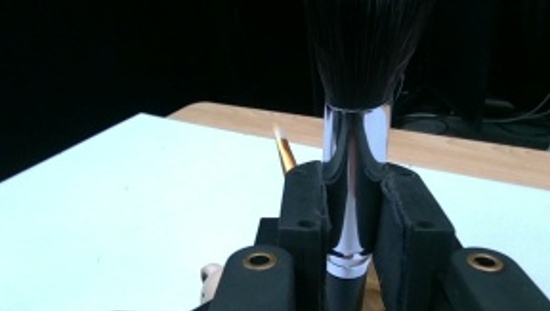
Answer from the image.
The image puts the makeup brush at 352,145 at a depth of 8.6 cm.
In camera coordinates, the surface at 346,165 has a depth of 8.8 cm.
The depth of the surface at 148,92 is 127.9 cm.
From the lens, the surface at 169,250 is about 31.8 cm away.
